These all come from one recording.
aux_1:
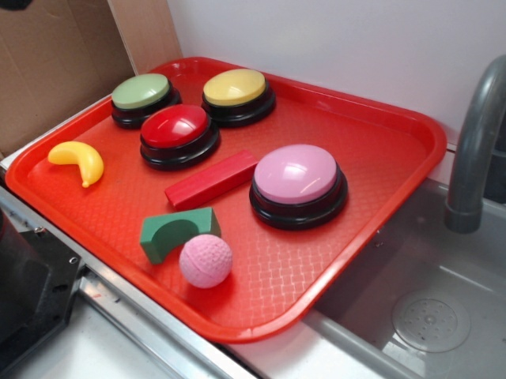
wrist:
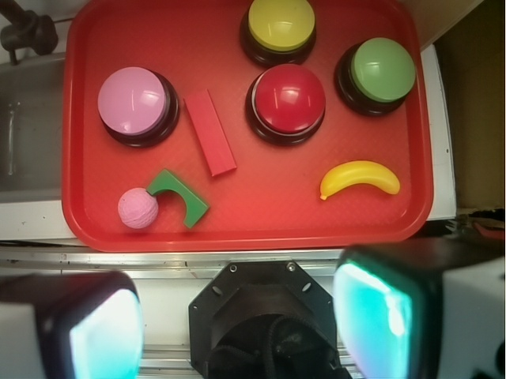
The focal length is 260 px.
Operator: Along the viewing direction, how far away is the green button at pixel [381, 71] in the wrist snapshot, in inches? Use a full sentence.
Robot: The scene depth at the green button at pixel [381, 71] in the wrist snapshot is 10.4 in.
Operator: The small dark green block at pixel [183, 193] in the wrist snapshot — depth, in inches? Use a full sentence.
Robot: The estimated depth of the small dark green block at pixel [183, 193] in the wrist snapshot from the camera is 10.2 in.
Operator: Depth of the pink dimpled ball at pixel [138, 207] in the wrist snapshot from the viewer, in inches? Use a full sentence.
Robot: The pink dimpled ball at pixel [138, 207] in the wrist snapshot is at a depth of 9.9 in.
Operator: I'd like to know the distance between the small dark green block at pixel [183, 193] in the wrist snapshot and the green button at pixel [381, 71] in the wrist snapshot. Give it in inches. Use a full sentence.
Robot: A string stretched from the small dark green block at pixel [183, 193] in the wrist snapshot to the green button at pixel [381, 71] in the wrist snapshot would measure 9.5 in.
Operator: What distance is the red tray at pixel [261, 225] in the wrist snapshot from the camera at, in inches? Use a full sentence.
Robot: The red tray at pixel [261, 225] in the wrist snapshot is at a depth of 11.2 in.
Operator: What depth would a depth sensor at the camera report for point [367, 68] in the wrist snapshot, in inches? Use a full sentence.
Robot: The range from the camera to point [367, 68] in the wrist snapshot is 10.4 in.
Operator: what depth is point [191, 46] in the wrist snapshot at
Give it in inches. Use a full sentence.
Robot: The estimated depth of point [191, 46] in the wrist snapshot from the camera is 11.4 in.
